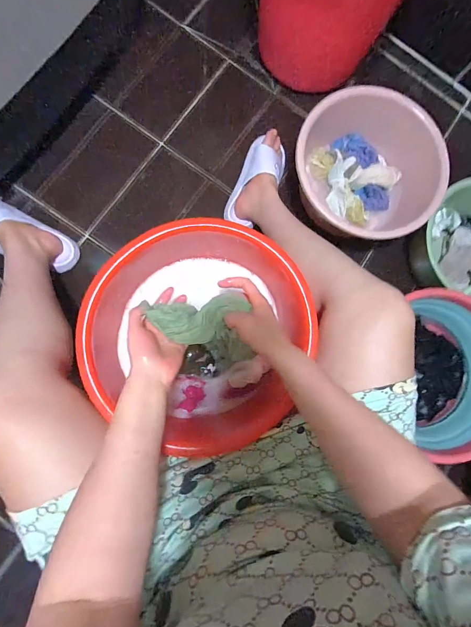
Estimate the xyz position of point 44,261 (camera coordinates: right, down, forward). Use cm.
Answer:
(-40.2, -11.0, 64.3)

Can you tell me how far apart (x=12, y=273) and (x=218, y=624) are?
2.003 feet

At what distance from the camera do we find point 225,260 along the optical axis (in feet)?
1.963

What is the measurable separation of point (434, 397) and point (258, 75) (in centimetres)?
96.9

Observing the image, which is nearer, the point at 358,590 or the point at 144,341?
the point at 358,590

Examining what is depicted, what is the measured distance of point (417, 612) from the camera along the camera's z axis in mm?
247

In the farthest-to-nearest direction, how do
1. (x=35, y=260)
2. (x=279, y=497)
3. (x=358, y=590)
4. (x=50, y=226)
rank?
(x=50, y=226) > (x=35, y=260) > (x=279, y=497) > (x=358, y=590)

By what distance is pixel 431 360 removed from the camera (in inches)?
30.47

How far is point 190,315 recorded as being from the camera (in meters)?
0.453

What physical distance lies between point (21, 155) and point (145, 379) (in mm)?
651

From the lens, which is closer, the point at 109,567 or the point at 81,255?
the point at 109,567

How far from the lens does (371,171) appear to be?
30.21 inches

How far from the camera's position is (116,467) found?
1.096ft

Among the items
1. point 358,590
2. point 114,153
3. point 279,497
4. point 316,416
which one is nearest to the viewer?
point 358,590

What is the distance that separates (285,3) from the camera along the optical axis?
70.4 cm

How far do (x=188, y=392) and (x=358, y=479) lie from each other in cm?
31.7

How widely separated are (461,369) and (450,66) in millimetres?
856

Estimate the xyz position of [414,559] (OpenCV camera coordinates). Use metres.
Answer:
(0.150, 0.205, 0.262)

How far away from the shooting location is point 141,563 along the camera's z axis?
314 mm

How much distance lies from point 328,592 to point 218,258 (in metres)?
0.490

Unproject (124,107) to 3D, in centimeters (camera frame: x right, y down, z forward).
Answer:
(-28.6, -53.3, 78.4)

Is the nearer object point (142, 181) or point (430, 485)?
point (430, 485)

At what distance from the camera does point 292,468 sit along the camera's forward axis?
1.515 feet
